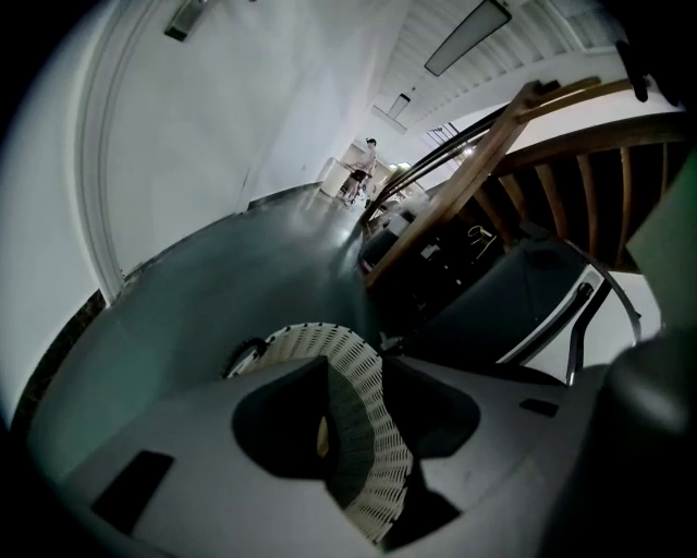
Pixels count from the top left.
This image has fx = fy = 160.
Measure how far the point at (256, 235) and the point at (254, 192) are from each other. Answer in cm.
Approximately 43.6 cm.
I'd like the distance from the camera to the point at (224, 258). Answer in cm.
Approximately 74.9 cm.
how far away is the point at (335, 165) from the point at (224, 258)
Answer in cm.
Approximately 330.9 cm.
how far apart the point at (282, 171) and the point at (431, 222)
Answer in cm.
Approximately 146.0 cm.
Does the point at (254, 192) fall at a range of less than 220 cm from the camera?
Yes.
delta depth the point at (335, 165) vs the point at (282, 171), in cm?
Approximately 169.3 cm.
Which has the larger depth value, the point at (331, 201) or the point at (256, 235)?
The point at (331, 201).
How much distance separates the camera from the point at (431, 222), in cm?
Approximately 106.0 cm.
